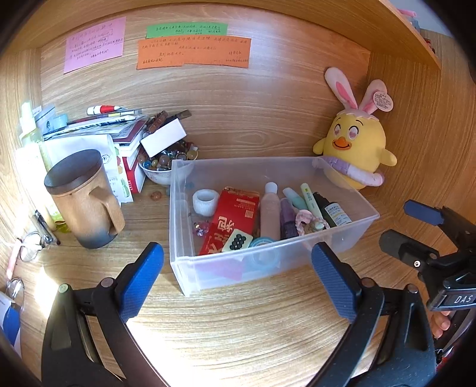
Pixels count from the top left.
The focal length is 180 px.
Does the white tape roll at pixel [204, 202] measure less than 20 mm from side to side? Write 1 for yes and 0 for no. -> 0
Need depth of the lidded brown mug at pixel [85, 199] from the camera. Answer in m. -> 0.15 m
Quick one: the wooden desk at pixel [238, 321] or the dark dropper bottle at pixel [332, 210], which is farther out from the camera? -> The dark dropper bottle
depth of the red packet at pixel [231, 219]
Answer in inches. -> 9 in
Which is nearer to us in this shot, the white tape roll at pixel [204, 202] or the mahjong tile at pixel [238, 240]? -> The mahjong tile
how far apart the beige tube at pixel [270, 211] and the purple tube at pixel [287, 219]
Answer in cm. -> 3 cm
